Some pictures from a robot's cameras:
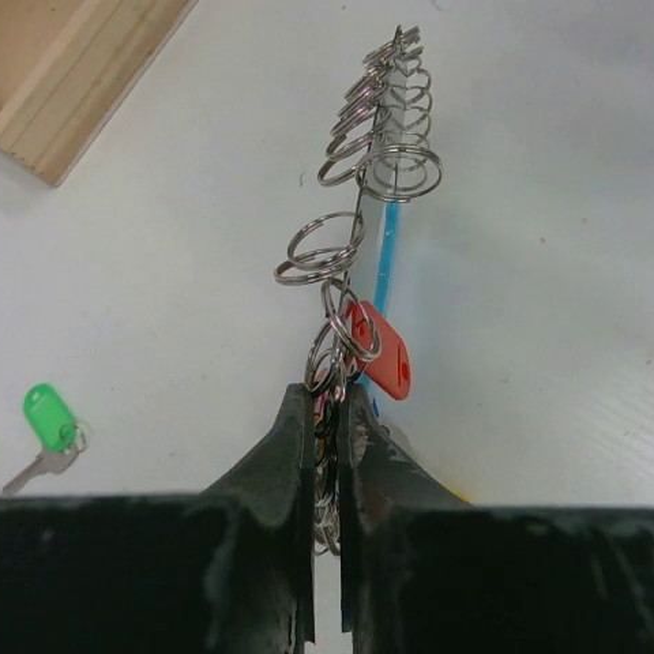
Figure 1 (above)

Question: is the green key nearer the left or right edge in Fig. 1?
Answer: left

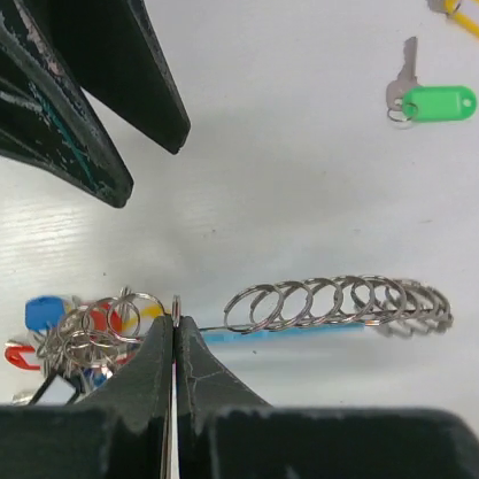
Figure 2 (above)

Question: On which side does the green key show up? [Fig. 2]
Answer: right

